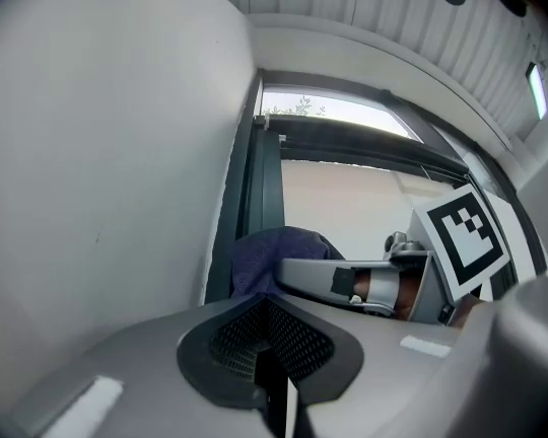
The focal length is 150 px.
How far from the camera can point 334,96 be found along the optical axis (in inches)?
35.61

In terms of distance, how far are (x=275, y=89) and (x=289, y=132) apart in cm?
85.9

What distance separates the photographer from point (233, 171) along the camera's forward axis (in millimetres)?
250

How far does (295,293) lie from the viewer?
5.06 inches

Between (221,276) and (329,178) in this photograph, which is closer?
(221,276)

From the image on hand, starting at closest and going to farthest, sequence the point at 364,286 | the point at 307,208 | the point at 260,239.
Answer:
the point at 364,286
the point at 260,239
the point at 307,208

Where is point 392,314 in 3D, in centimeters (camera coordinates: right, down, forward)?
(8.6, 6.7, 8.4)

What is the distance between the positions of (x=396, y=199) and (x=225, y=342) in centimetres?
50.0

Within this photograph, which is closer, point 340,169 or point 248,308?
point 248,308

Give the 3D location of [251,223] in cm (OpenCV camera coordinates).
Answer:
(-3.2, 0.6, 21.2)

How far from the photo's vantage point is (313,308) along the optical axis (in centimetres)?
8.2

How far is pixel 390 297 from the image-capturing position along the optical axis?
0.088 meters

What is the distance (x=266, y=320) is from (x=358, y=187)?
0.401 metres

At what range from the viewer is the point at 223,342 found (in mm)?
60

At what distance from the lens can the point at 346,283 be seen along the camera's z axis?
10.2 centimetres

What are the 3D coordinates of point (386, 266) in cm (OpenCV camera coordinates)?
(8.0, 3.3, 9.4)

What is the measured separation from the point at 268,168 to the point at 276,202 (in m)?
0.075

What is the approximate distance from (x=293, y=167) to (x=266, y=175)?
0.550ft

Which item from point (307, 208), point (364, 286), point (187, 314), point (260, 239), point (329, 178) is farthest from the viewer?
point (329, 178)

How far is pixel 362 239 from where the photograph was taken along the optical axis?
12.09 inches

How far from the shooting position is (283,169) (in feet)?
1.285

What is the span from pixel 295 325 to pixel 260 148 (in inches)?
12.02

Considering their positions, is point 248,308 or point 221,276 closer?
point 248,308
